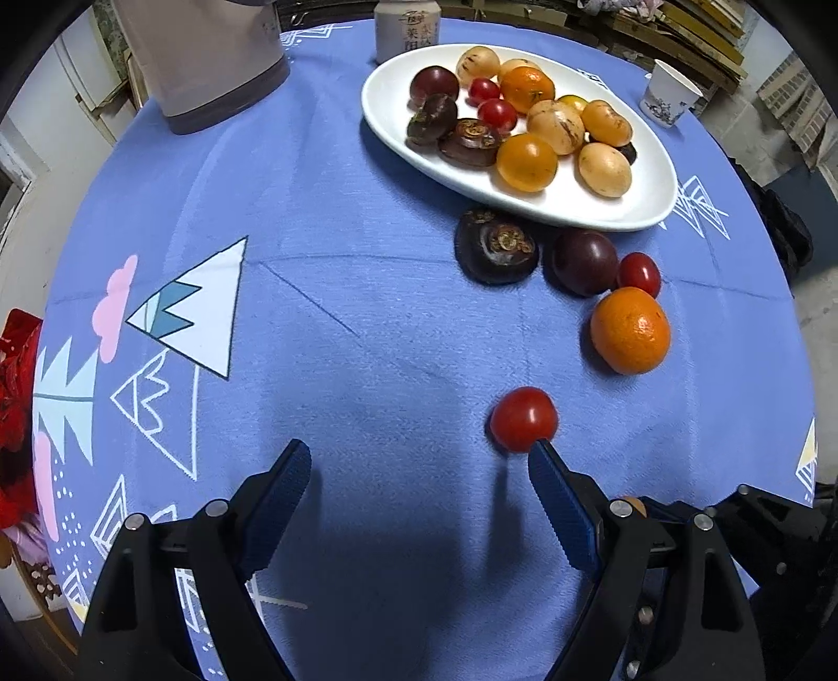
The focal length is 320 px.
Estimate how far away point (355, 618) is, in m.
0.126
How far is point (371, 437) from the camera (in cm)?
15.1
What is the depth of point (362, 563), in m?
0.135
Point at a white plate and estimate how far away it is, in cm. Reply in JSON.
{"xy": [565, 201], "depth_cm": 18.3}
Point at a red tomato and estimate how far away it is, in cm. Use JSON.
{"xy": [525, 417], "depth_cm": 13.3}
